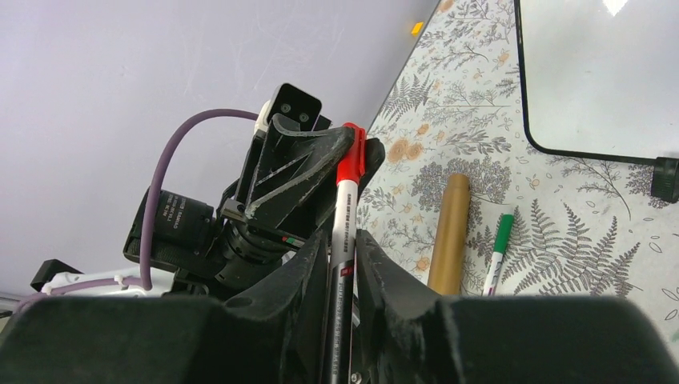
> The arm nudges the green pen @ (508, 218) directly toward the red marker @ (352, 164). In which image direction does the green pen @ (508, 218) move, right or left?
left
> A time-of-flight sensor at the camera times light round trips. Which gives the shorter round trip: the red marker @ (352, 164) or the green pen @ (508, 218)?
the red marker
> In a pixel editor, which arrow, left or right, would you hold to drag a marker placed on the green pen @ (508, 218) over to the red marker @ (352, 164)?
left
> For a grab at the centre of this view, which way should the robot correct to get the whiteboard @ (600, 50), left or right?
right
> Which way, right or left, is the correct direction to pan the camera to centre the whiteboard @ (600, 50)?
right
